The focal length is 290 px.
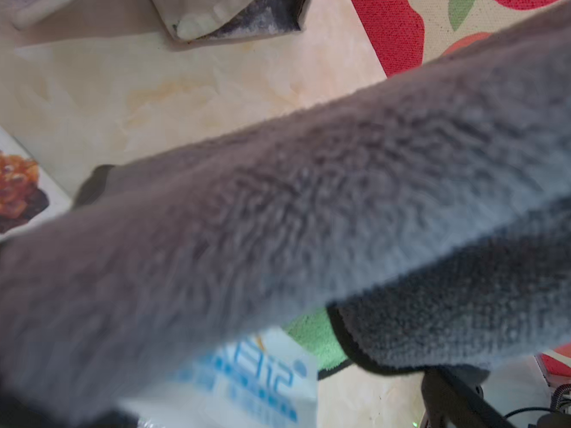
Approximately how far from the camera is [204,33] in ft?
0.697

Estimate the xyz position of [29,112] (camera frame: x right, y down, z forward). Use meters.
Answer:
(-0.137, -0.051, 0.152)

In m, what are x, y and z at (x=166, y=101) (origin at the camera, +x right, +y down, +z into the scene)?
(-0.083, -0.074, 0.199)

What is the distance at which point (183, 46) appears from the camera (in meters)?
0.215

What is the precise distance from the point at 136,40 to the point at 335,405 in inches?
11.59

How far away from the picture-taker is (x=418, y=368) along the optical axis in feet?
0.241

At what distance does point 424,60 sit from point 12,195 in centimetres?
48.0

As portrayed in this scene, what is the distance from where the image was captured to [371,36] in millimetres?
448

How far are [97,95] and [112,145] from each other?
0.030 metres

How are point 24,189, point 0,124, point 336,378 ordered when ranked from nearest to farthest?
point 24,189 → point 0,124 → point 336,378

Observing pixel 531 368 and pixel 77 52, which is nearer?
pixel 77 52

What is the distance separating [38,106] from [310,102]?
8.42 inches

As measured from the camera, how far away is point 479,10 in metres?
0.356

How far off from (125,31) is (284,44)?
0.146 meters

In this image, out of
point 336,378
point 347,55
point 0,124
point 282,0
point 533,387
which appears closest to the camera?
point 0,124

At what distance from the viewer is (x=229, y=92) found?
232 millimetres

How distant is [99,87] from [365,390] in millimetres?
297

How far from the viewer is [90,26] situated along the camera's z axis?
0.585 feet

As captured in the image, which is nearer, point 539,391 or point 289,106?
point 289,106

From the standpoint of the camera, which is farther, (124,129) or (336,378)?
(336,378)

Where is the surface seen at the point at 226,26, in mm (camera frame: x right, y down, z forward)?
(-47, -140, 228)

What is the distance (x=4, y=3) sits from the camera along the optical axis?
0.154m

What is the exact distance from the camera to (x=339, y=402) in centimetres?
23.7
